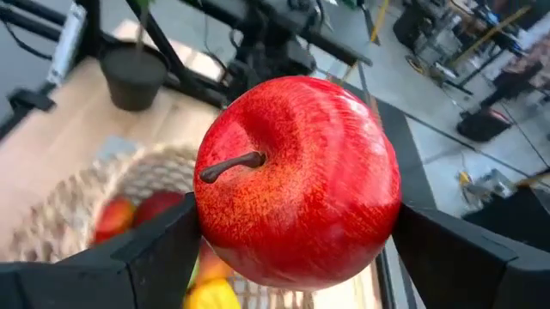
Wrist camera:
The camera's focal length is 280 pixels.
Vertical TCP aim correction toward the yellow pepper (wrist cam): down
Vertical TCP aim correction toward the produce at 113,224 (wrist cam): down
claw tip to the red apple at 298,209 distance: 3.0 centimetres
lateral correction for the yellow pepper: left 8.9 centimetres
